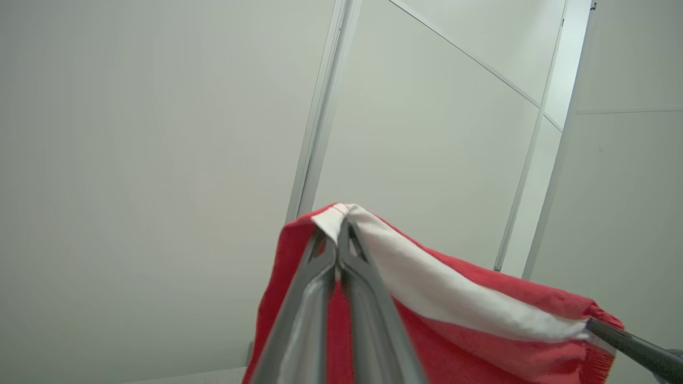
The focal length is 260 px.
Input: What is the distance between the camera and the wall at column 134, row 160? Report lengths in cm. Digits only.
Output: 50.7
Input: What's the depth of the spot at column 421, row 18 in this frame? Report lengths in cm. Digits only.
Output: 79.1
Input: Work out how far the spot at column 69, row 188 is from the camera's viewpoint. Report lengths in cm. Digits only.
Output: 46.2
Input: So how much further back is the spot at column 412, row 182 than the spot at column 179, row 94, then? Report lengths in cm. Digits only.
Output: 35.6
